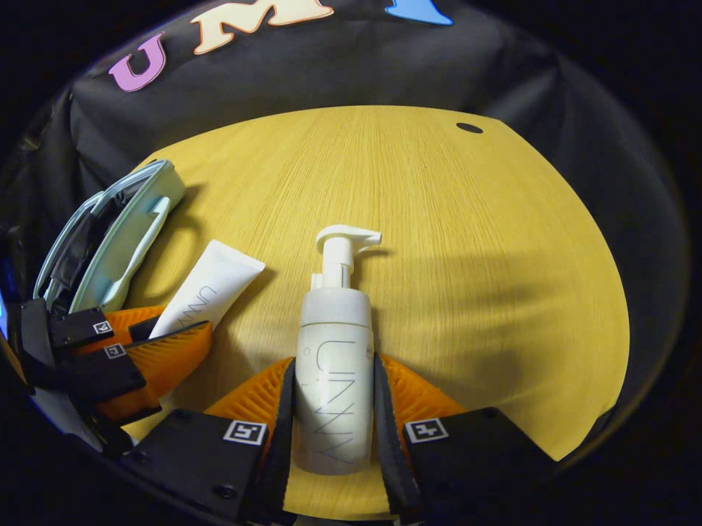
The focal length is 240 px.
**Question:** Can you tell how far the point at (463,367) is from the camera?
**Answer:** 14.8 cm.

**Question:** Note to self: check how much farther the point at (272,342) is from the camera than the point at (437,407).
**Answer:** 8.6 cm.

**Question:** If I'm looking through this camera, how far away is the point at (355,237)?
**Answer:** 17.4 cm.

